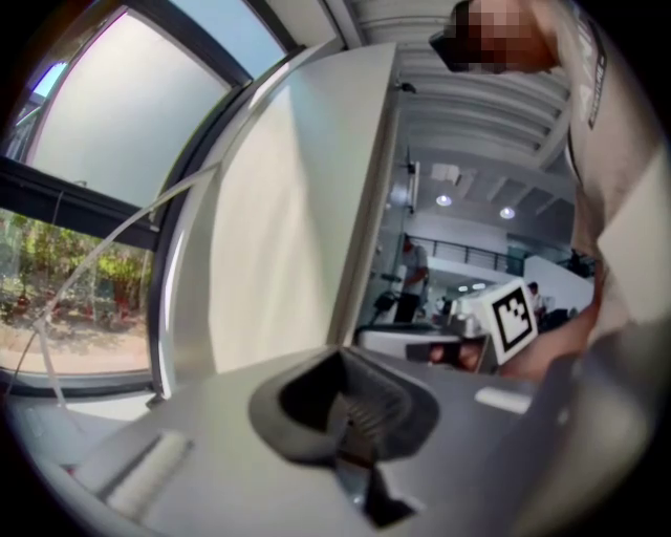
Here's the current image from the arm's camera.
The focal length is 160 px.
Query: Give the depth of the pale flat panel located at (283, 230) relative to the camera.
1. 17.6 centimeters
2. 31.0 centimeters
Result: 1
Query: Compute the norm of the vector from the point at (285, 208) to the pale flat panel located at (283, 230).
1. 1.5 centimeters
2. 0.8 centimeters
3. 3.0 centimeters
4. 5.8 centimeters
Result: 3
Query: How far does the camera sit from the point at (285, 208)?
1. 18.2 centimeters
2. 33.0 centimeters
Result: 1
Query: Under 20 centimeters from the camera, the point at (314, 325)?
1. No
2. Yes
Result: 2
Query: For this photo, is the point at (368, 135) or the point at (222, 274) closer to the camera?
1. the point at (222, 274)
2. the point at (368, 135)
Result: 2
Query: Tell me how far it is between the point at (314, 325) and the point at (222, 274).
1. 17.8 centimeters
2. 38.3 centimeters
3. 8.3 centimeters
4. 82.6 centimeters
Result: 1
Query: If you measured straight from the point at (368, 135) to the point at (377, 198) with a ruler, what would you get?
1. 8.8 centimeters
2. 17.6 centimeters
Result: 1
